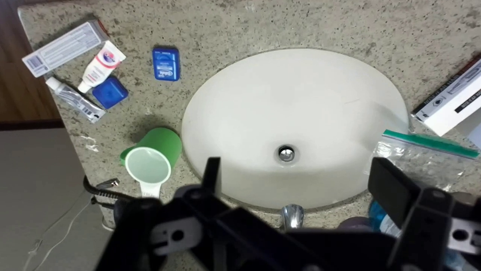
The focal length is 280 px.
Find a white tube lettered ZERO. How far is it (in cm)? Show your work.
Location: (109, 57)
Opposite edges: (78, 89), (117, 48)
Size in the image = sqrt((117 - 78)^2 + (89 - 48)^2) = 57 px
Physical size: about 10.0 cm
Depth = focal length * physical size / size in the image = 280 * 10.0 / 57 = 49.1 cm
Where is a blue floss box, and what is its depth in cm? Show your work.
Location: (164, 55)
Opposite edges: (166, 47), (166, 80)
Size in the image = 80 - 47 = 33 px
Physical size: about 5.1 cm
Depth = focal length * physical size / size in the image = 280 * 5.1 / 33 = 43.3 cm
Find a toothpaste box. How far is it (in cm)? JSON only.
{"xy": [87, 35], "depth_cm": 42.1}
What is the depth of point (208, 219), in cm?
9.7
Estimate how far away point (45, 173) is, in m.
1.087
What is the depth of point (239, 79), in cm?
47.0
